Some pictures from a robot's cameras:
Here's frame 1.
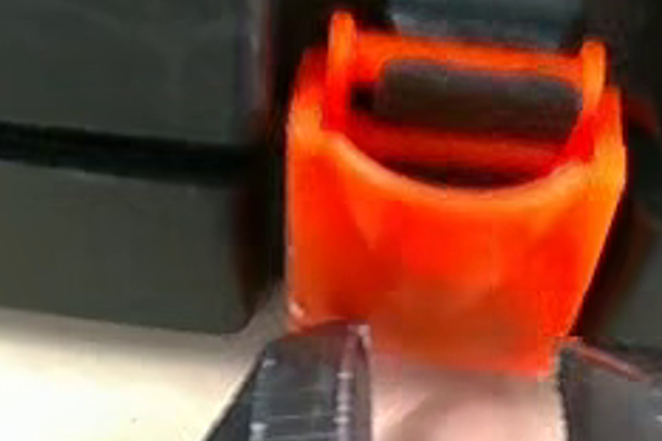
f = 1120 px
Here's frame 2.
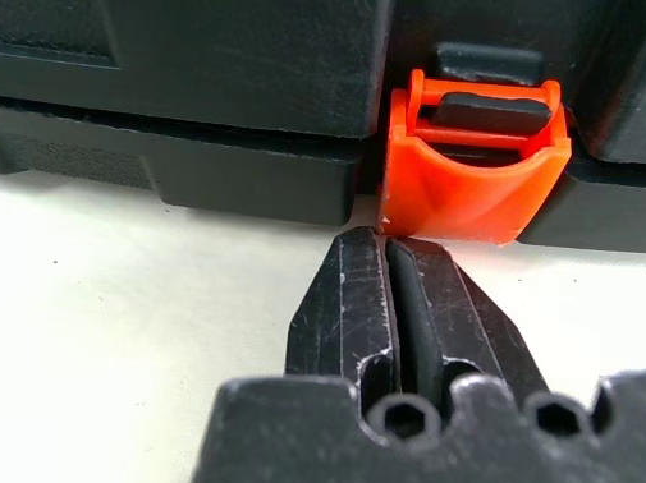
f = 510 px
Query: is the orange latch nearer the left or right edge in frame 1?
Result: Right
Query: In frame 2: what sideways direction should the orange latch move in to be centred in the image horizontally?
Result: Left
